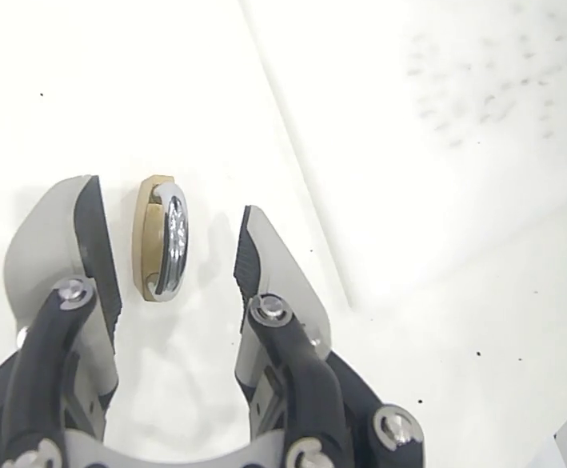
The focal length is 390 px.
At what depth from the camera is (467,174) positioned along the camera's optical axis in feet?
0.74

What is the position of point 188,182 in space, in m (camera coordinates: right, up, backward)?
(-0.040, 0.023, -0.162)

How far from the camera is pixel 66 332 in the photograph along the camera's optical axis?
0.07 m

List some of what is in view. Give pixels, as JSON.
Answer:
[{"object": "chrome shackle", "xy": [157, 252]}]

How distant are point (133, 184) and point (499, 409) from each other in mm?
244

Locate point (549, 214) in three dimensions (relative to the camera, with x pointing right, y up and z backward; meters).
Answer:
(0.151, 0.012, -0.257)

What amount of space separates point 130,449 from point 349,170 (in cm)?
16.2

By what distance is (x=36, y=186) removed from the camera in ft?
0.44

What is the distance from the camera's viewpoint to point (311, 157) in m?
0.19

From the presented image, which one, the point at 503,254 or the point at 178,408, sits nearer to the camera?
the point at 178,408

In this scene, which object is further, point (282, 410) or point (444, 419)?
point (444, 419)

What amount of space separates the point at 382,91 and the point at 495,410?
19.2 cm

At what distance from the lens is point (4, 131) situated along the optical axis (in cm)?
12.8

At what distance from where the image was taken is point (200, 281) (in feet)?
0.55

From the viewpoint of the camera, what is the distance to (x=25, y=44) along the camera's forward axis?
12.9 centimetres

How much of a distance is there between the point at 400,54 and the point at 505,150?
82 millimetres

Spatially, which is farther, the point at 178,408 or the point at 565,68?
the point at 565,68

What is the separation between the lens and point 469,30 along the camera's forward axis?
22.1 cm
